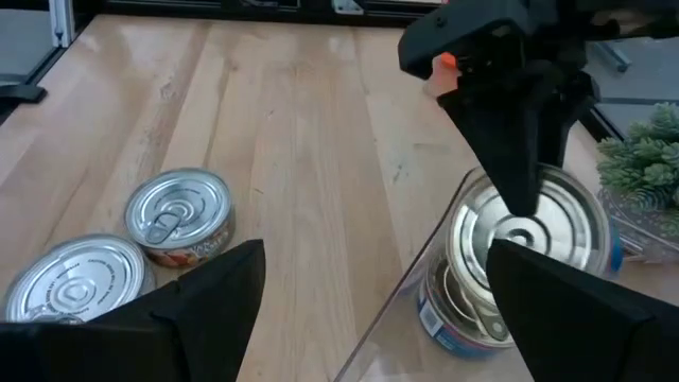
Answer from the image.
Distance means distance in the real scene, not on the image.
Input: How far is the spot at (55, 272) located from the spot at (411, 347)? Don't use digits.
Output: Twenty-six centimetres
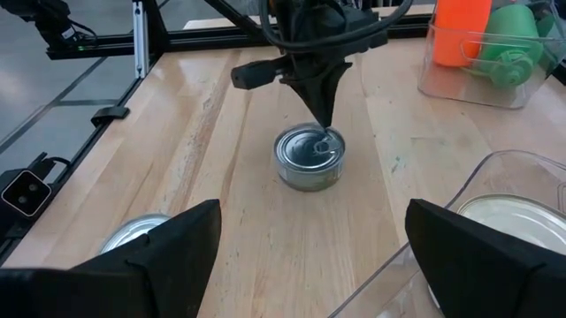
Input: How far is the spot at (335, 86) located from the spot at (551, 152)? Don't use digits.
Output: Twenty-eight centimetres
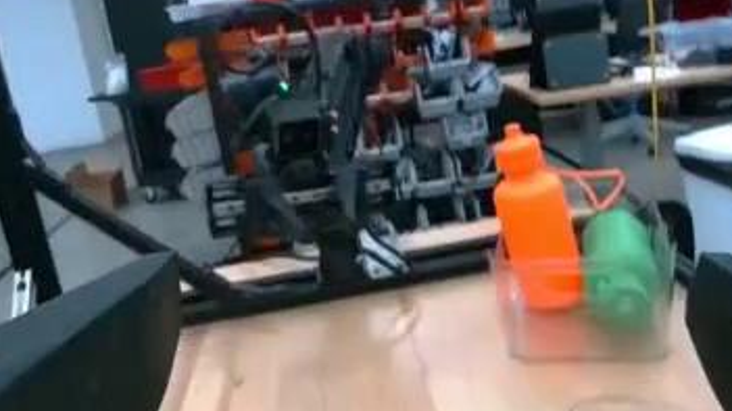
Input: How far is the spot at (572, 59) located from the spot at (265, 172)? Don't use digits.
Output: Two hundred five centimetres
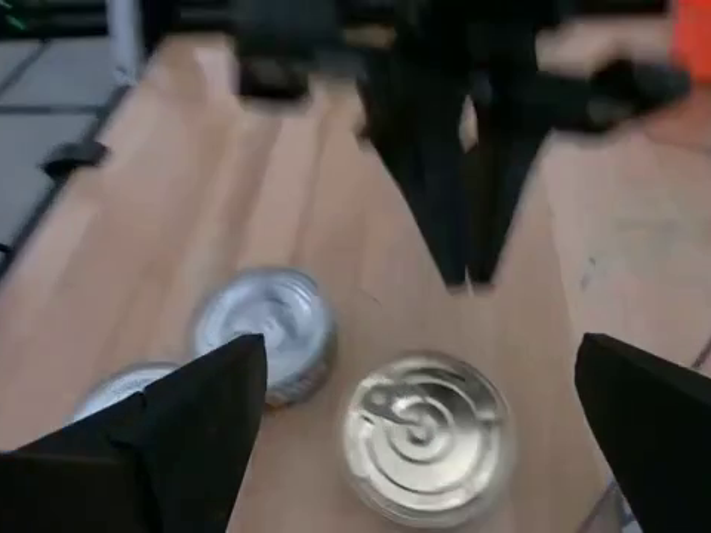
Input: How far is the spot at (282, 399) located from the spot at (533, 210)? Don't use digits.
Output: Twenty-three centimetres
